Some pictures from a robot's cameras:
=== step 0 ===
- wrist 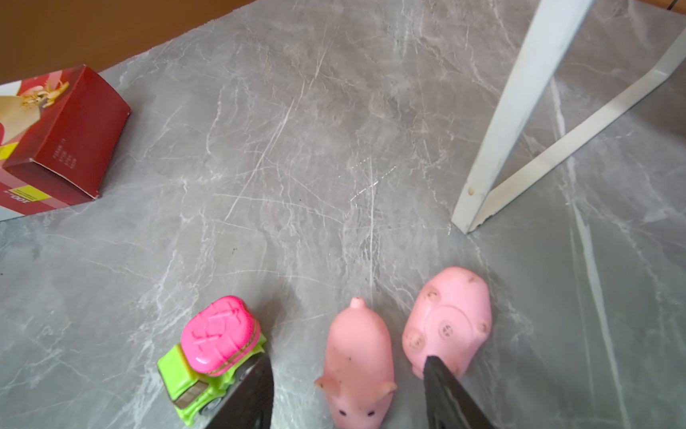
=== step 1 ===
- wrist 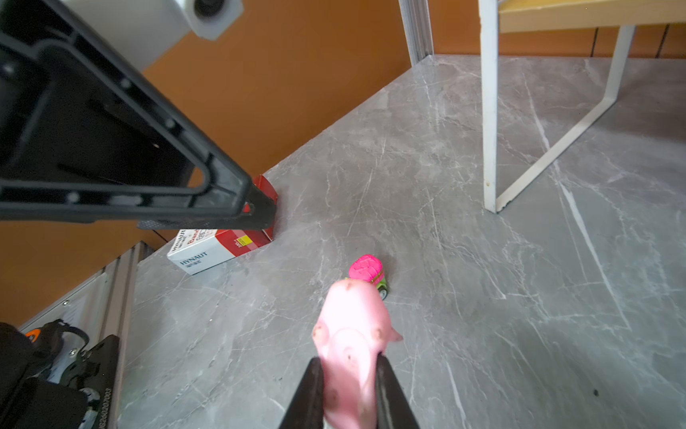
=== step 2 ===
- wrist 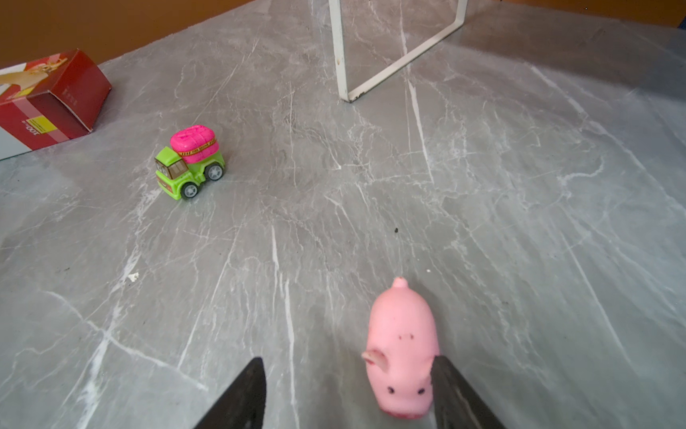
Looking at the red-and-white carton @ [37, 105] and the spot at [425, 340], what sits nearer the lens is the spot at [425, 340].
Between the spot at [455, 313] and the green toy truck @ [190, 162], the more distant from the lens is the green toy truck @ [190, 162].
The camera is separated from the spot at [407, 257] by 157mm.
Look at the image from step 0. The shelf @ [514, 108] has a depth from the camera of 92mm.
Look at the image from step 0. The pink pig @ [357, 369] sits 111mm from the camera.
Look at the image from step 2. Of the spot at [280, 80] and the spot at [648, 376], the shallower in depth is the spot at [648, 376].
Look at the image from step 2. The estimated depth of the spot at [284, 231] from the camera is 180mm.
